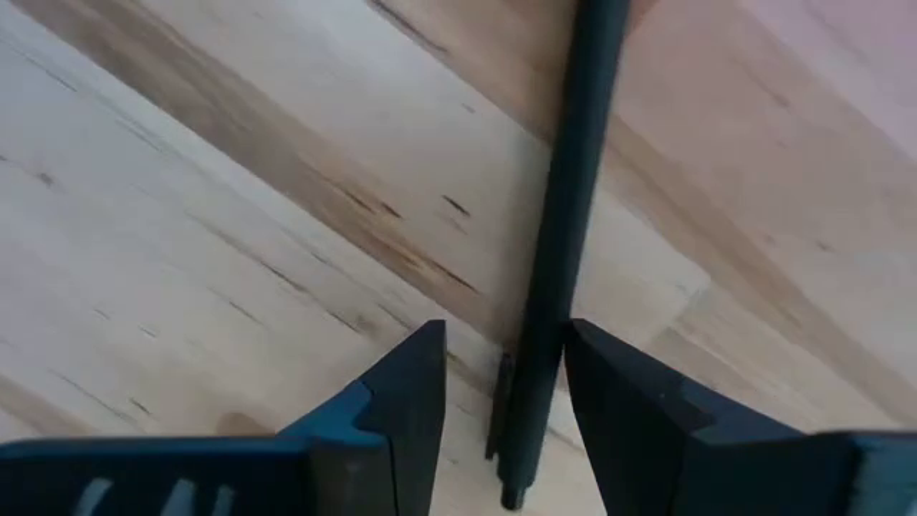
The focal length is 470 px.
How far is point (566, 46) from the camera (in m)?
0.10
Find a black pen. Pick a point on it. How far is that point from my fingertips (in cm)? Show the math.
Where the fingertips would meet: at (513, 338), depth ~ 10.9 cm
Black pen: at (565, 215), depth ~ 10.1 cm
Ahead = object depth - fingertip depth = 10.1 - 10.9 = -0.8 cm
Right of the fingertips ~ 1.0 cm
Down from the fingertips ~ -2.8 cm
Total distance = sqrt(ahead**2 + right**2 + down**2) = sqrt((-0.8)**2 + 1.0**2 + (-2.8)**2) = 3.1 cm
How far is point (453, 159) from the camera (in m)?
0.10
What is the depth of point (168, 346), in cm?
12.0
